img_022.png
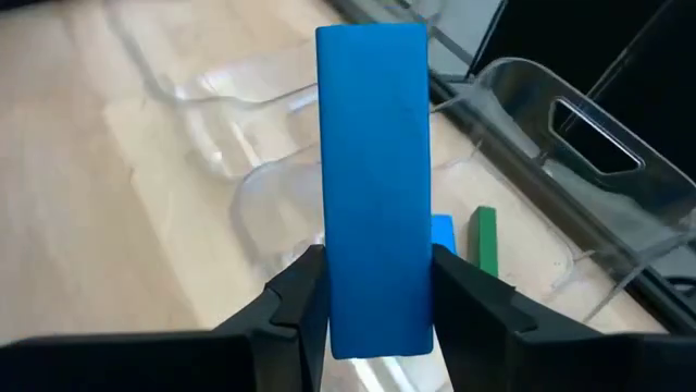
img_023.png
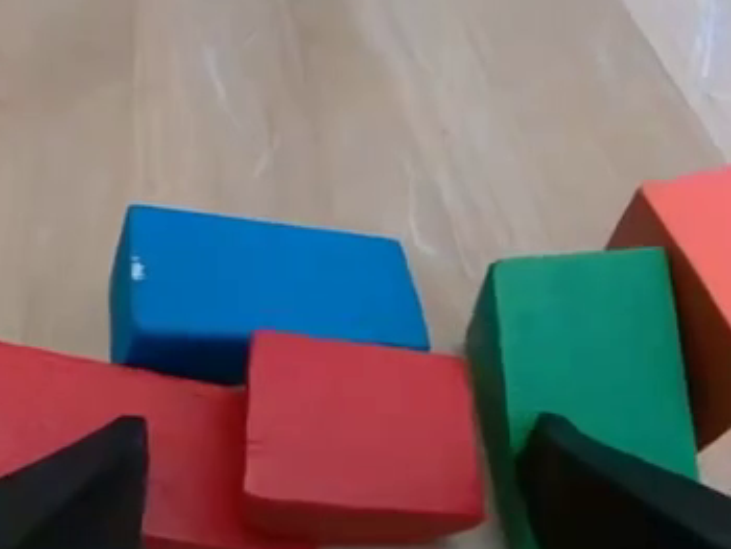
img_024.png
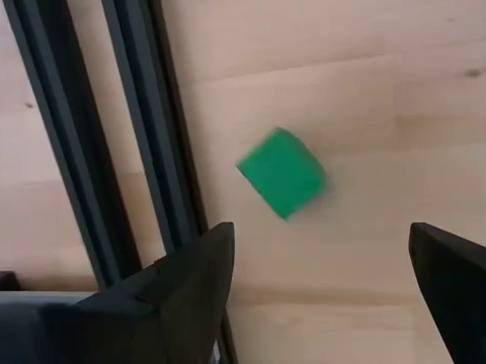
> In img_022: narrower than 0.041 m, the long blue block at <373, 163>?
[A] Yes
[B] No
A
